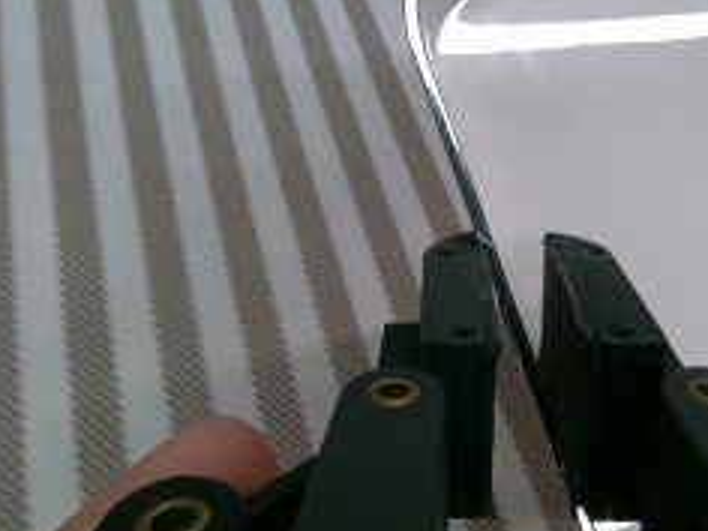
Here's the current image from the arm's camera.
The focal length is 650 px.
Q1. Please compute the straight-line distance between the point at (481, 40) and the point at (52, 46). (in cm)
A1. 16.3

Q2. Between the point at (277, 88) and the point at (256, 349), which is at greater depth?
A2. point at (277, 88)

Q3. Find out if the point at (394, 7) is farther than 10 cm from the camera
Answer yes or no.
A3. yes

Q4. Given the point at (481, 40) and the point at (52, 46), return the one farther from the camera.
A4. point at (52, 46)

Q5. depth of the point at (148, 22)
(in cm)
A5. 25.3

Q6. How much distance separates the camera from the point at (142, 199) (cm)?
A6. 21.7

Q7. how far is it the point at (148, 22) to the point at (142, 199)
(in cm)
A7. 7.9

